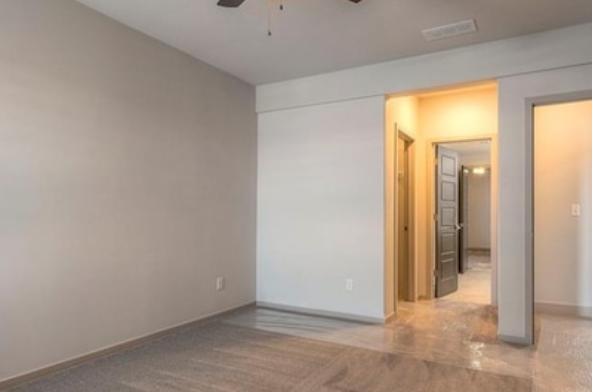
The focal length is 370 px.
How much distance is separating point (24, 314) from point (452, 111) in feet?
16.2

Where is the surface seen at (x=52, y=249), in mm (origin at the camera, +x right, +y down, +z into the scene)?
(-1779, 401, 2903)

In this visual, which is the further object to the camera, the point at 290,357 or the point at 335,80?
the point at 335,80

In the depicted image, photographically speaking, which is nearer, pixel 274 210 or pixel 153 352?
pixel 153 352

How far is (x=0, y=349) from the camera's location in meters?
2.63

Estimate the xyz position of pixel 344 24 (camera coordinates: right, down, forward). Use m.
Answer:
(0.43, -1.47, 3.23)

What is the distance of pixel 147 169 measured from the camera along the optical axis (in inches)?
142

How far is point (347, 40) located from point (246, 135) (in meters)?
1.80

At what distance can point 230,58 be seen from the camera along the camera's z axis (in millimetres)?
4080

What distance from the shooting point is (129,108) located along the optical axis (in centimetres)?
347

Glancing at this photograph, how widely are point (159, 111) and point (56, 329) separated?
80.3 inches

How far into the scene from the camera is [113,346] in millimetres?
3258

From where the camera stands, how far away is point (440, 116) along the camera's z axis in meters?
5.00

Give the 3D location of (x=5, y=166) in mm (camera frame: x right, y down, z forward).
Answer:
(-1932, -192, 2683)

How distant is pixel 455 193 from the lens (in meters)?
5.71

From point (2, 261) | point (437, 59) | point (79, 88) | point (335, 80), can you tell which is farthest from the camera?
point (335, 80)

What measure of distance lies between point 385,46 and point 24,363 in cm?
394

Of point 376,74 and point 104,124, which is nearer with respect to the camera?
point 104,124

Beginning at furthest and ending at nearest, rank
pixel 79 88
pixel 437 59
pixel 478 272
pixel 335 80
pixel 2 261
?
pixel 478 272, pixel 335 80, pixel 437 59, pixel 79 88, pixel 2 261

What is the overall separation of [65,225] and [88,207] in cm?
21

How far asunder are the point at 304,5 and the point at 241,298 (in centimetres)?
330

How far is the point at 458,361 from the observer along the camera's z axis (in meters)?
2.86

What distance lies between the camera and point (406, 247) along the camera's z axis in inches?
194
